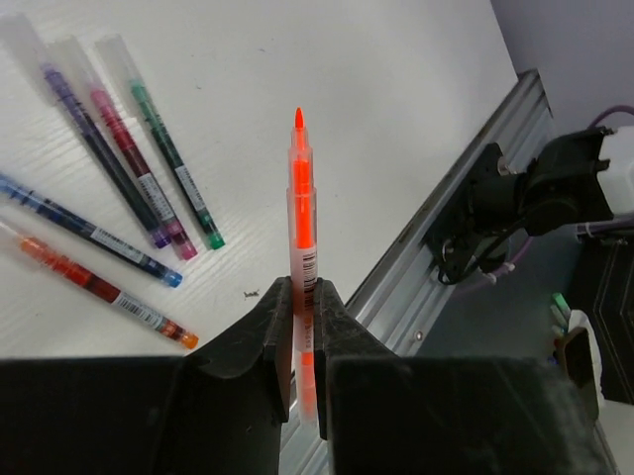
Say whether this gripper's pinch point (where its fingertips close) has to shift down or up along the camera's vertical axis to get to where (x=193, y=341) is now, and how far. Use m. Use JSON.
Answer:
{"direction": "down", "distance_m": 0.048}

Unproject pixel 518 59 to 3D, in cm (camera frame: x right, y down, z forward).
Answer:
(31.4, -29.0, 60.6)

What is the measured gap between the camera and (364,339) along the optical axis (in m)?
0.086

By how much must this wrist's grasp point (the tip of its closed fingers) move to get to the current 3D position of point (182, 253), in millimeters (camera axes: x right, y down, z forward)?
(-82, -9, 99)

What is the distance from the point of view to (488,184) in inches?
17.05

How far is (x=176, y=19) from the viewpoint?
25.4cm

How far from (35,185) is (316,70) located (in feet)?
0.743

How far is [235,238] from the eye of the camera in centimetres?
27.5

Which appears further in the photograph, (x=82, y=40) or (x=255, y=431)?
(x=82, y=40)

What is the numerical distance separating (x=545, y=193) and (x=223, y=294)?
306 mm

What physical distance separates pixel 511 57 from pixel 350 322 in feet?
2.195

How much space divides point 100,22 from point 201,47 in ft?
0.203

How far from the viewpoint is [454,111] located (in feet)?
1.512

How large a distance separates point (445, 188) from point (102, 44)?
0.347 m

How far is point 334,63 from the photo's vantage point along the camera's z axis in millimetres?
342

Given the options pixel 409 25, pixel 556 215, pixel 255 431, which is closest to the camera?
pixel 255 431

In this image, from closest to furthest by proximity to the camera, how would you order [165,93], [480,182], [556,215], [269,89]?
[165,93], [269,89], [556,215], [480,182]

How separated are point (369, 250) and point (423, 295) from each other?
9.1 cm

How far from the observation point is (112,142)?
0.227 meters

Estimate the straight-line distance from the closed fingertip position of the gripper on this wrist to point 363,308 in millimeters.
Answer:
209

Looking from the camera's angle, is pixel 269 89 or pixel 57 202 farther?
pixel 269 89

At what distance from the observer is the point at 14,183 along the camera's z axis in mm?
195

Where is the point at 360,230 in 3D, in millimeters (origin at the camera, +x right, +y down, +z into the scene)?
(37, -12, 354)

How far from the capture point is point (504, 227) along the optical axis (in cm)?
42.4

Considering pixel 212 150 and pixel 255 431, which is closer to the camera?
pixel 255 431

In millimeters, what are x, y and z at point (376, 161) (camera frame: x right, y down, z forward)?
(55, -78, 372)

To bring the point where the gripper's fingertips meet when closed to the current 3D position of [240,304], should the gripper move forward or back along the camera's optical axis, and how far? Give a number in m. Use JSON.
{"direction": "forward", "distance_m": 0.127}
